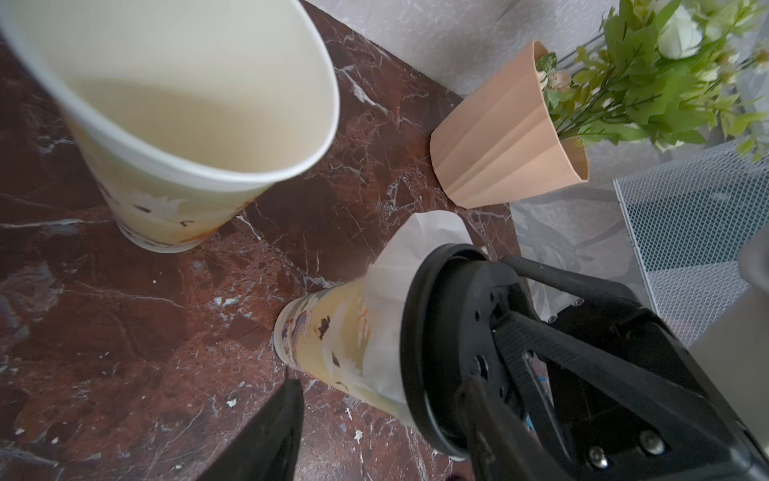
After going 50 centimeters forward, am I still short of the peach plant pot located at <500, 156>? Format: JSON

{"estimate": false}

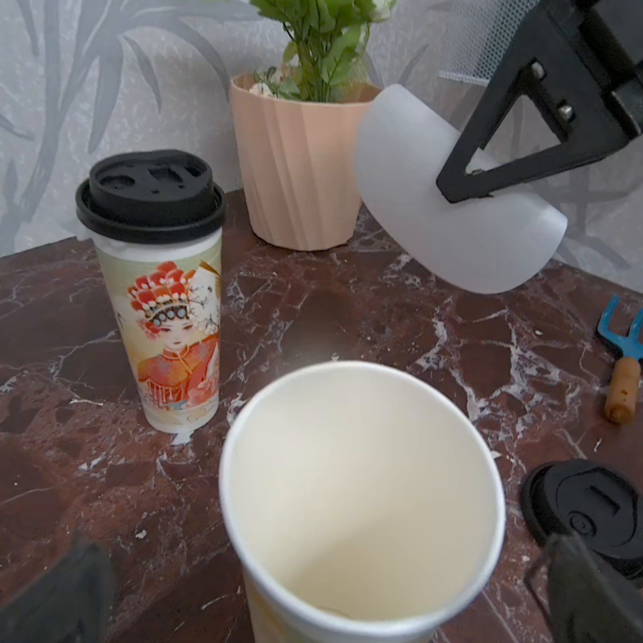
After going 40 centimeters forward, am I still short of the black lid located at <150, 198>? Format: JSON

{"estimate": false}

